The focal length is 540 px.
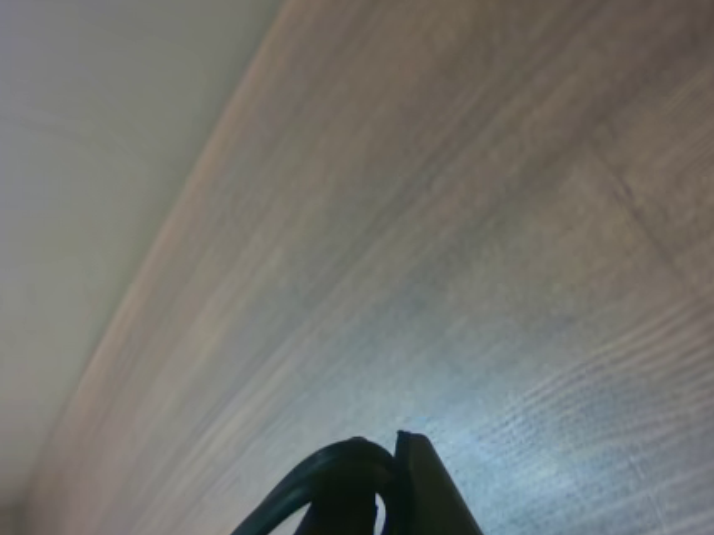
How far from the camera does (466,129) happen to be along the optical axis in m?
0.255

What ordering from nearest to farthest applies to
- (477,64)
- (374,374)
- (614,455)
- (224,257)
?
1. (614,455)
2. (477,64)
3. (374,374)
4. (224,257)

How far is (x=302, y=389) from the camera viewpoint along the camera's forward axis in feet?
1.098

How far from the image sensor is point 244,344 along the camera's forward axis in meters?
0.397

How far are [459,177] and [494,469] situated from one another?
13.1 centimetres

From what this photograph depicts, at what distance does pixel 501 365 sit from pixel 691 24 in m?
0.146

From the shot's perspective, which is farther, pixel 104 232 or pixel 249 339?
pixel 104 232

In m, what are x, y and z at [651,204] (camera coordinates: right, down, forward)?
(0.104, -0.022, 0.183)

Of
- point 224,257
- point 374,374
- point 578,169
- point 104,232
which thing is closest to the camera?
point 578,169

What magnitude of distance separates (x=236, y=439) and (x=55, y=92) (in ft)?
0.971

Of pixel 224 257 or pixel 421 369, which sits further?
pixel 224 257

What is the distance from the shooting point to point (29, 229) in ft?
1.712

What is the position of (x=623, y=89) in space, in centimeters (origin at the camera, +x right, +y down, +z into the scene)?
(10.0, -6.7, 19.5)

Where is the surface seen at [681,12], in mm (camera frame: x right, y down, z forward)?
(115, -90, 181)

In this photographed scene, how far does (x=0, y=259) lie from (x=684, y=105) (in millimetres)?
584

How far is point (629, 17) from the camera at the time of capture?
0.196 meters

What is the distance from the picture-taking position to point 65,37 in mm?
395

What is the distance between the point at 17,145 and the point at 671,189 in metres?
0.474

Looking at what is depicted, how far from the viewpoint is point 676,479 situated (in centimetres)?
16.8

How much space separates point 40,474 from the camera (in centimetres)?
82.8

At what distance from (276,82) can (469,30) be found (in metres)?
0.186

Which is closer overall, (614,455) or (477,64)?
(614,455)

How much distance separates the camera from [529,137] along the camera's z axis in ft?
0.741
